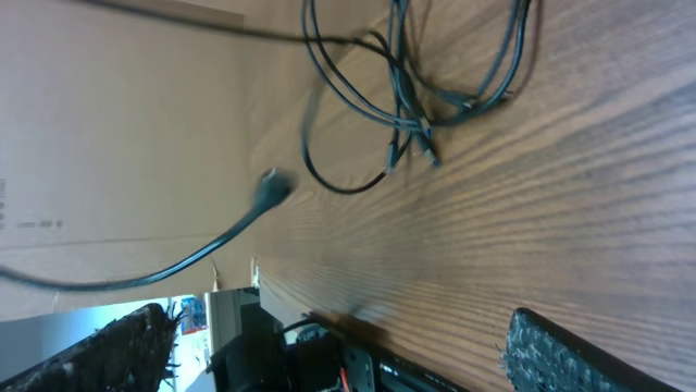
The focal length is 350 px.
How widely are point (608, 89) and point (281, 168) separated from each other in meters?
0.602

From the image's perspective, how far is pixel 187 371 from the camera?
3.333 meters

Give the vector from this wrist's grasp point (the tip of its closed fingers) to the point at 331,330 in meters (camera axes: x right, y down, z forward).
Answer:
(-0.018, 0.147, 0.375)

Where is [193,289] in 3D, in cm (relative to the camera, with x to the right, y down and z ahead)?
(-39.0, 24.3, 90.2)

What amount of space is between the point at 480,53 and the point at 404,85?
0.079m

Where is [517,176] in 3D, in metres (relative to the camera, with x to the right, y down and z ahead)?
(0.119, -0.012, 0.243)

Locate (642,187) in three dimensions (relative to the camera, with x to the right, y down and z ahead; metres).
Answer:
(0.152, -0.003, 0.179)

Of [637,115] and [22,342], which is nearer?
[637,115]

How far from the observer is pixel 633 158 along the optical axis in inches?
7.15

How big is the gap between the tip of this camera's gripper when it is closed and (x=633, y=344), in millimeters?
183

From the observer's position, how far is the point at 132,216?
87.0cm

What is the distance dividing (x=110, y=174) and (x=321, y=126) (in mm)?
637

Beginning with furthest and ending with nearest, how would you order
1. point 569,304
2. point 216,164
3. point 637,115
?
1. point 216,164
2. point 569,304
3. point 637,115

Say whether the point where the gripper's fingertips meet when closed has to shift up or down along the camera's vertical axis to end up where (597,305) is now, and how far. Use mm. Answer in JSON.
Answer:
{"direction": "down", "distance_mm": 29}

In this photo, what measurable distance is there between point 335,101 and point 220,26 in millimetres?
750

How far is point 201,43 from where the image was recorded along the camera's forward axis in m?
1.012

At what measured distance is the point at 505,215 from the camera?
252 millimetres

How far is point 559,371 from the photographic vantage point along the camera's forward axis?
0.074m

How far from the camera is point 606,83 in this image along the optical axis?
19.1cm

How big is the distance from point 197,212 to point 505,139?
2.804ft

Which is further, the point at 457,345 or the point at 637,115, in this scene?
the point at 457,345

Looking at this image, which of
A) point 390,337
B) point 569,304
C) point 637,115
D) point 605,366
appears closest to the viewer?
point 605,366

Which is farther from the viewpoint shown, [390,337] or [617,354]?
[390,337]

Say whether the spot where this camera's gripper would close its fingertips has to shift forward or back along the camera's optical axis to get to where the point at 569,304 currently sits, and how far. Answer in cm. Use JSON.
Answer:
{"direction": "forward", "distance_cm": 11.9}

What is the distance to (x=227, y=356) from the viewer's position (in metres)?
0.393

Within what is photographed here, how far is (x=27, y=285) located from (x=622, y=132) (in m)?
1.056

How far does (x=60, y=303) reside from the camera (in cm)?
79.1
